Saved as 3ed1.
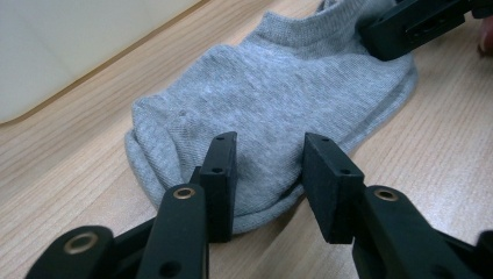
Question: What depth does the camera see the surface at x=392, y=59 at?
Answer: It's about 0.137m away.

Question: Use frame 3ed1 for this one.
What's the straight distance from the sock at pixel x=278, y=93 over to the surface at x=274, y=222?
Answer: roughly 0.057m

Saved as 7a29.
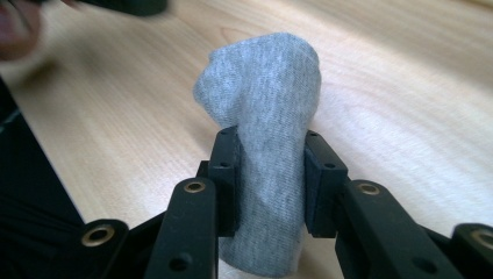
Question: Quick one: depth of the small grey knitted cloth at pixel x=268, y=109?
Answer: Close to 0.080m.

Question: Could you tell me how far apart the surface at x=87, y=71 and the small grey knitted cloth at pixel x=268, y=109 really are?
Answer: Close to 0.166m.

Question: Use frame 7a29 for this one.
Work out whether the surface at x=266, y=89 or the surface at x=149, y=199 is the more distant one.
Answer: That would be the surface at x=149, y=199.

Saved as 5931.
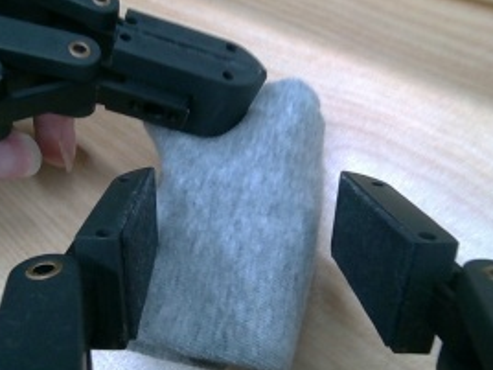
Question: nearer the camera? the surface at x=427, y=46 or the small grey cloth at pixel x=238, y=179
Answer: The small grey cloth at pixel x=238, y=179 is the nearer one.

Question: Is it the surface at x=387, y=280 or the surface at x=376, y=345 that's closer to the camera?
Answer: It looks like the surface at x=387, y=280 is nearer.

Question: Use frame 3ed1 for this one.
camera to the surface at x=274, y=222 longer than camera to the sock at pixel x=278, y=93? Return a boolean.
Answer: false

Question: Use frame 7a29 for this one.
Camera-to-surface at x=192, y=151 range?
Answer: I'd estimate 0.138m.

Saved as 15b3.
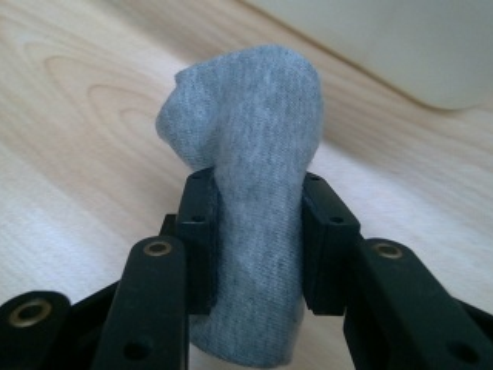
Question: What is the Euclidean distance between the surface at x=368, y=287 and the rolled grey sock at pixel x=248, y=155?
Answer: 0.040m or so.

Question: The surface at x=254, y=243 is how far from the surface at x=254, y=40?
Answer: The distance is about 0.124m.

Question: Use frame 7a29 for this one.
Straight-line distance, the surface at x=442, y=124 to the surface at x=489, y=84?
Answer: Close to 0.028m.

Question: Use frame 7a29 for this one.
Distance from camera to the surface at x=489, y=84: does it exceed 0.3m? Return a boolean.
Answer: false

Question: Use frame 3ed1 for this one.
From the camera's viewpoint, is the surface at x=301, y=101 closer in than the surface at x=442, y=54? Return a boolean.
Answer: true

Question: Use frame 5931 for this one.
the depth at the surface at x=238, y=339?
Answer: 0.076m, roughly.

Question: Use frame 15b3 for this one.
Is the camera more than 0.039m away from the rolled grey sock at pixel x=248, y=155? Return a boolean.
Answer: true

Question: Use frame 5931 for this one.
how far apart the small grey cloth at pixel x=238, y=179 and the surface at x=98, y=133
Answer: Somewhere around 0.080m.

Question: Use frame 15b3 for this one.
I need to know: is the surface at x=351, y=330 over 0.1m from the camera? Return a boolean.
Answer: false

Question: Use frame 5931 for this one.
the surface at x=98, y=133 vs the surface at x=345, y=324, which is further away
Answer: The surface at x=98, y=133.

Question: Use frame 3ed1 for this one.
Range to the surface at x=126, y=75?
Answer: The camera is 0.152m from the surface at x=126, y=75.

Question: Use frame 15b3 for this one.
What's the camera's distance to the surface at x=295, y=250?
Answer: That's 0.082m.

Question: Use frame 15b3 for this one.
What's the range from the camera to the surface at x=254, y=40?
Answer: The surface at x=254, y=40 sits about 0.169m away.

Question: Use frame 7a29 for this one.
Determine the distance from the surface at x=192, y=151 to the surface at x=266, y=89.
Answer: Around 0.071m.

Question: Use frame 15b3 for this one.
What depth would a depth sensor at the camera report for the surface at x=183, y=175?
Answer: Roughly 0.151m from the viewpoint.

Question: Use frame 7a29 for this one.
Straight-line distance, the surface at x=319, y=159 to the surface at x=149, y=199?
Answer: Approximately 0.097m.

